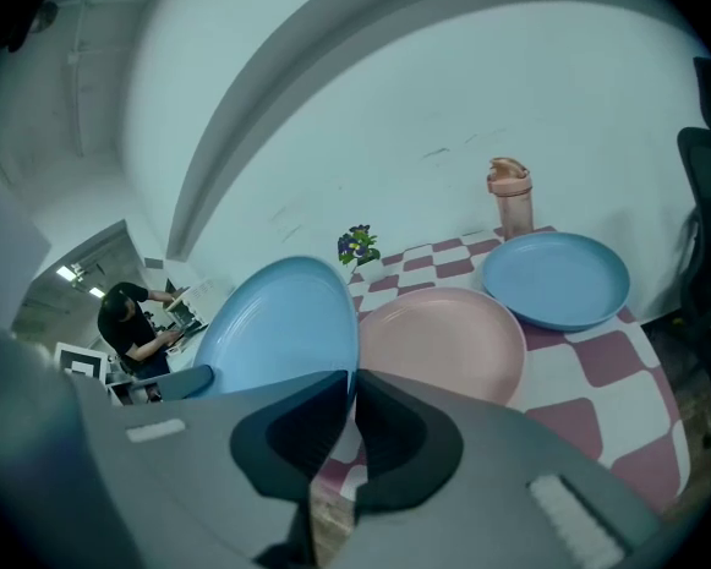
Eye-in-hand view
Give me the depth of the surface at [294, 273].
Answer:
Roughly 18.5 cm from the viewpoint.
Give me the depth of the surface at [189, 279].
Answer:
Roughly 150.7 cm from the viewpoint.
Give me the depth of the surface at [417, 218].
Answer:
Roughly 52.5 cm from the viewpoint.
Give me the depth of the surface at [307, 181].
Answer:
Roughly 59.0 cm from the viewpoint.
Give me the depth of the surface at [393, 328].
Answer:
Roughly 30.7 cm from the viewpoint.
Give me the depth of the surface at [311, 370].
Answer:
Roughly 14.8 cm from the viewpoint.
